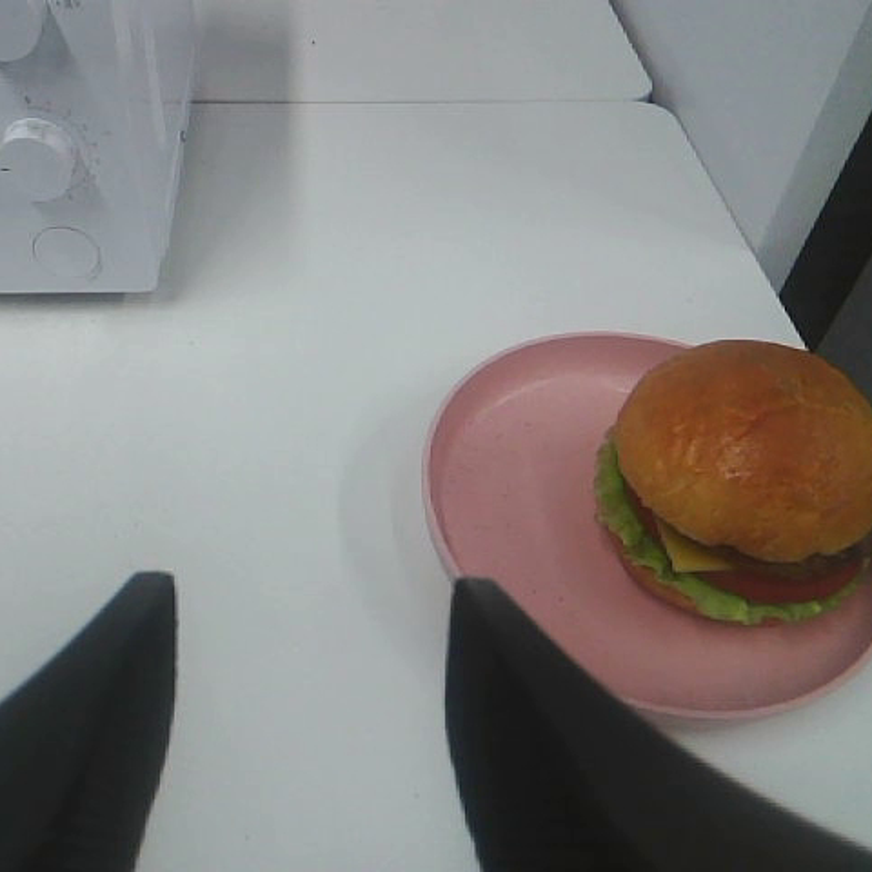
From the end effector fingertips to the burger at (751, 476) it is 10 in.
The approach depth from the fingertips to the round pink plate at (516, 473) is about 11 in.
In the left-right direction, the round pink plate at (516, 473) is displaced from the claw by 4 in right.
